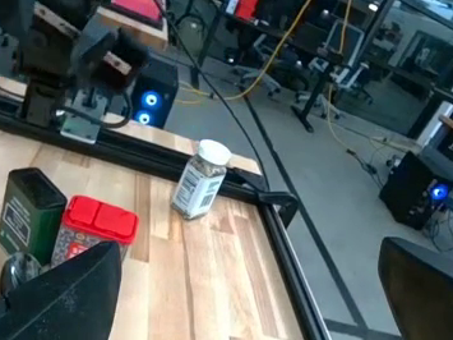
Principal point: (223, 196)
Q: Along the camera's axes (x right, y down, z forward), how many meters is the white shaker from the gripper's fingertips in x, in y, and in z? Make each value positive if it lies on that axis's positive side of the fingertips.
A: -0.037, -0.038, 0.445
